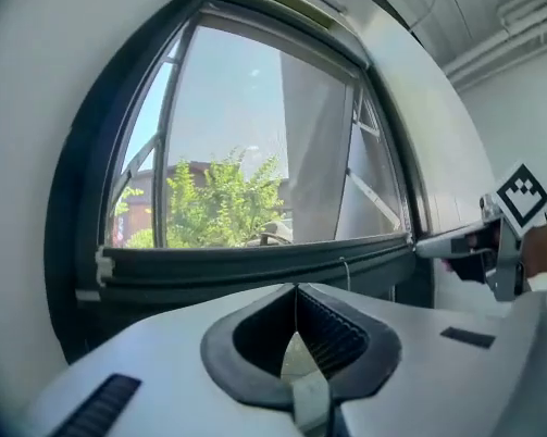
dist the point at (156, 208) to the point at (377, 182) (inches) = 28
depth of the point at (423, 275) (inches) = 15
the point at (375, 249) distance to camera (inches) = 12
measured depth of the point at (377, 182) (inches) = 20
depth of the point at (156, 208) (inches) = 17
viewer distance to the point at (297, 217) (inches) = 24
